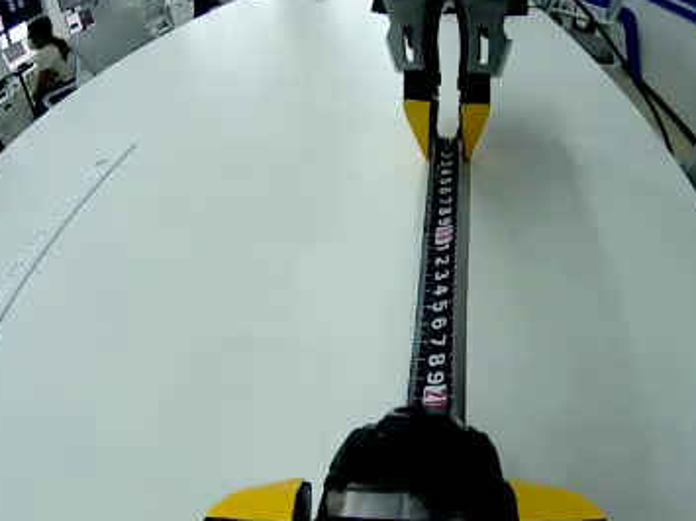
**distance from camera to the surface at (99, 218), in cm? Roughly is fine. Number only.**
34

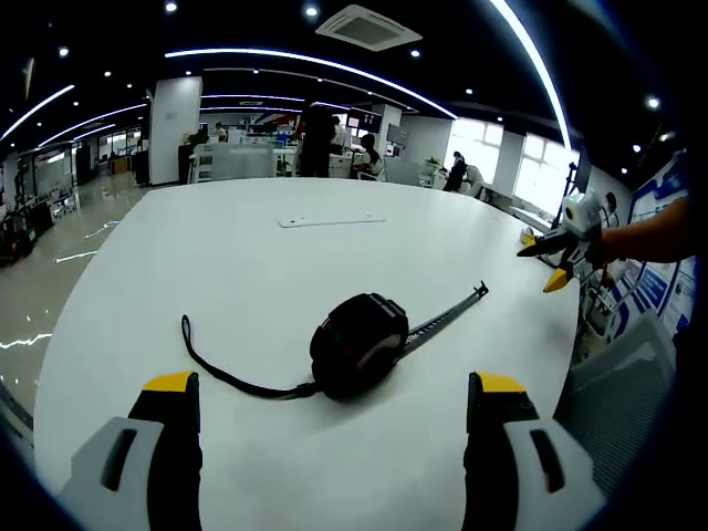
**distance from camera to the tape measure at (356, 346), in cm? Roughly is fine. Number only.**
16

